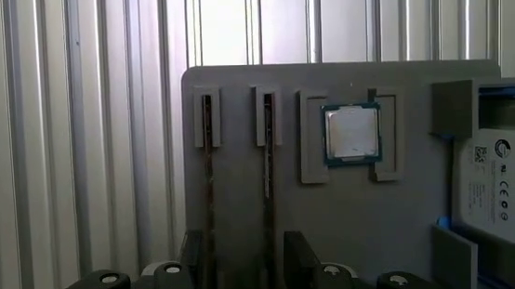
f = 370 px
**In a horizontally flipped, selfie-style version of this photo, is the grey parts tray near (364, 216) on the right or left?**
Left.

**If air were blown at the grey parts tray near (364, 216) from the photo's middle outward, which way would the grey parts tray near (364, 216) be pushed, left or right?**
Right.

